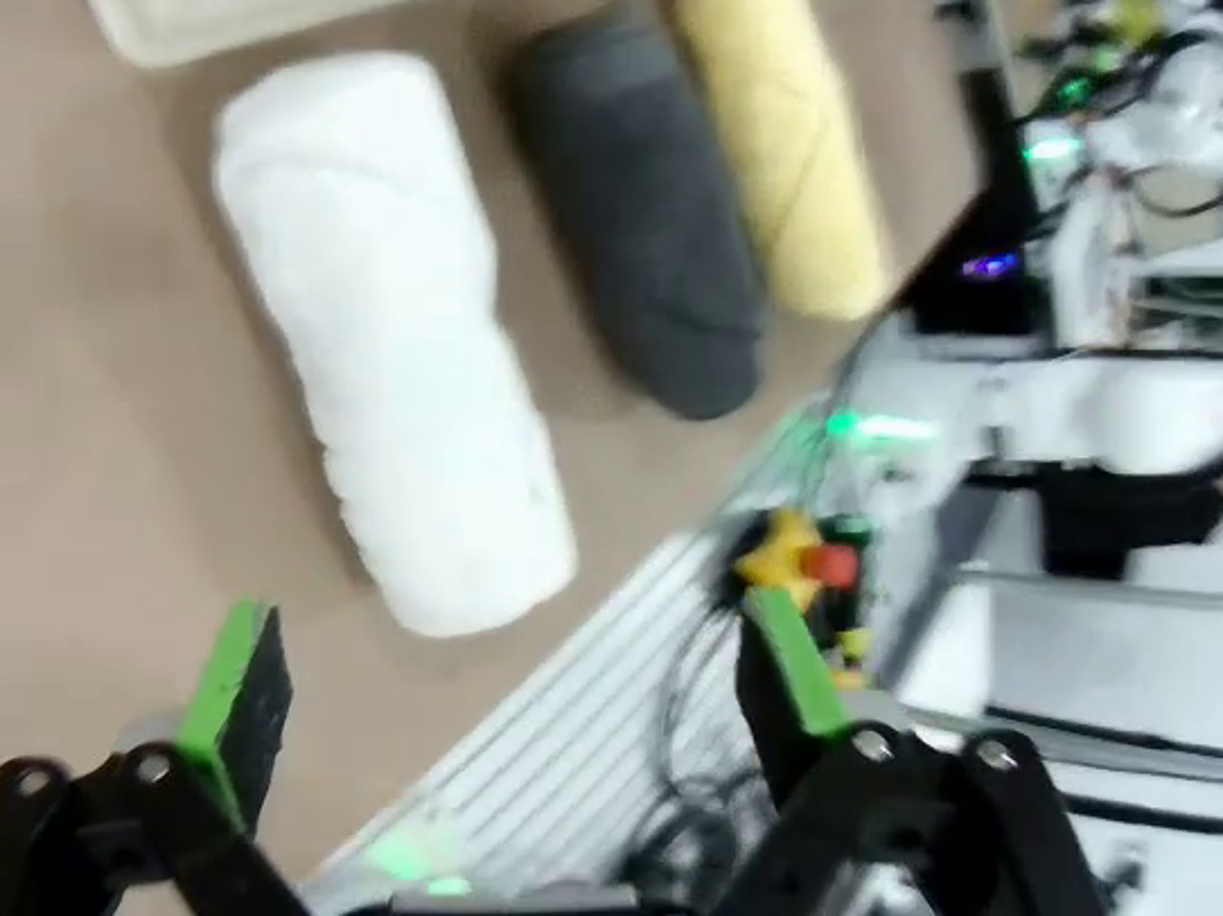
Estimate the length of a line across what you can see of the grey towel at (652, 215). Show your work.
Actual size ≈ 8.7 cm
Edge pixels: (570, 249), (735, 181)
Size in pixels = sqrt((735 - 570)^2 + (249 - 181)^2) = 178 px
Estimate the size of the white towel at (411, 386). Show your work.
Actual size ≈ 20.8 cm
Edge pixels: (304, 63), (491, 626)
Size in pixels = sqrt((491 - 304)^2 + (626 - 63)^2) = 593 px
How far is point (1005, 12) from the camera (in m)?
1.52
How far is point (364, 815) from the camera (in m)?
0.33
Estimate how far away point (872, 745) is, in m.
0.09
